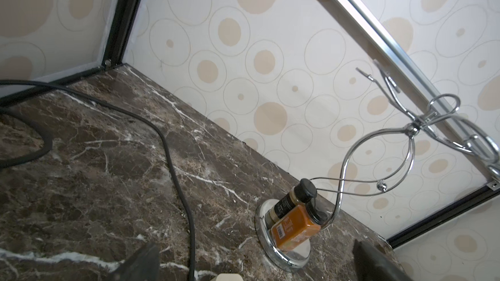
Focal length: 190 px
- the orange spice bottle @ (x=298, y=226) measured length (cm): 10.5
